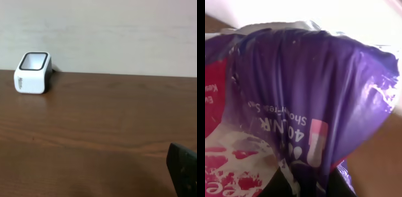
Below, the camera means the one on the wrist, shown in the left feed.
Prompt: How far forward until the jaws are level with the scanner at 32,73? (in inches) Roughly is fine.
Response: Approximately 15 inches.

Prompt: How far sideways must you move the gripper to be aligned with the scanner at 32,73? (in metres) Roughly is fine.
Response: 0.11 metres to the left.

